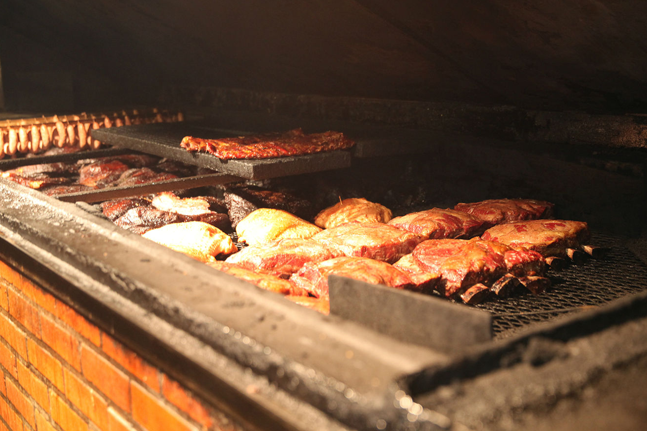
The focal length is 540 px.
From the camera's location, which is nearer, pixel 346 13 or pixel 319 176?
pixel 346 13

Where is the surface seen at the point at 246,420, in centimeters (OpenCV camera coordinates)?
(-19, 50, 131)

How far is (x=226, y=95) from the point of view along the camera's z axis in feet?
21.0

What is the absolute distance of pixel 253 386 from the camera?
49.2 inches

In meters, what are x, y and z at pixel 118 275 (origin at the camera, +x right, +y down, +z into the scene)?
(-0.65, 0.19, 1.72)

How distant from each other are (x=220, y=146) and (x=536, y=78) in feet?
7.05

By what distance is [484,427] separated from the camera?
1014 millimetres

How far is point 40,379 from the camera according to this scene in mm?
2521

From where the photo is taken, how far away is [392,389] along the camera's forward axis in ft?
3.45

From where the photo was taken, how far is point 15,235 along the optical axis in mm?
2411

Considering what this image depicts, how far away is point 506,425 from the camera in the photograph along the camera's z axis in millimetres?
1047

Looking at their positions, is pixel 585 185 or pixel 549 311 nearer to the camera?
pixel 549 311

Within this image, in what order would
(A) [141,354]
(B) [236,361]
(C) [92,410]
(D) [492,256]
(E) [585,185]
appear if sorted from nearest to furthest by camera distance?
(B) [236,361] < (A) [141,354] < (C) [92,410] < (D) [492,256] < (E) [585,185]

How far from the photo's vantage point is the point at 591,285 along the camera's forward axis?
2.64 meters

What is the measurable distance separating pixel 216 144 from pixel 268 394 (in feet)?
9.47

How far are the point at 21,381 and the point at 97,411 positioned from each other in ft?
3.31

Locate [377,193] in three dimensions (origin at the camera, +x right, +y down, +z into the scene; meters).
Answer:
(0.45, -0.18, 4.52)

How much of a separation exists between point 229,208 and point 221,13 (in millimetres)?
1798

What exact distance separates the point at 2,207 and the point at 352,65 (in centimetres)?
273

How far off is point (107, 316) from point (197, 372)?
543mm

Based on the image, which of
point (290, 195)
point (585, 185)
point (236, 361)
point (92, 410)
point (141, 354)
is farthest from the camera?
point (290, 195)

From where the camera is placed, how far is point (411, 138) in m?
4.22

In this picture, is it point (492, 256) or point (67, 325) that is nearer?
point (67, 325)
